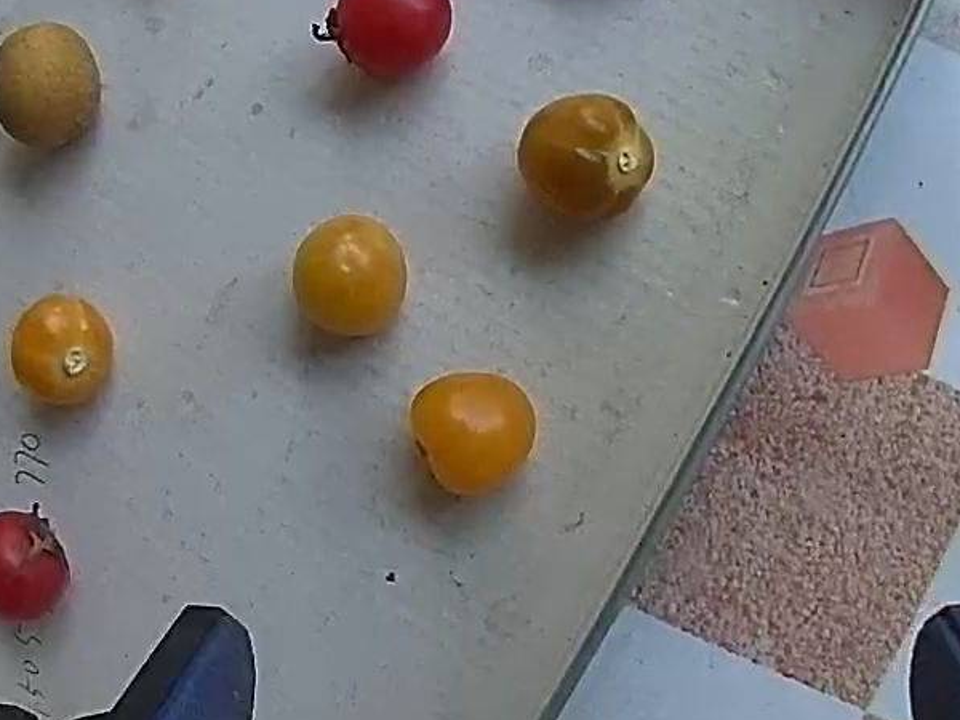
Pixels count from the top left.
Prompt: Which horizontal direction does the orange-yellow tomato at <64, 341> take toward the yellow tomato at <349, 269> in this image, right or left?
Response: right

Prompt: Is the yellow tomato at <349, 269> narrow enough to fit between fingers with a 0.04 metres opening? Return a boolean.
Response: true

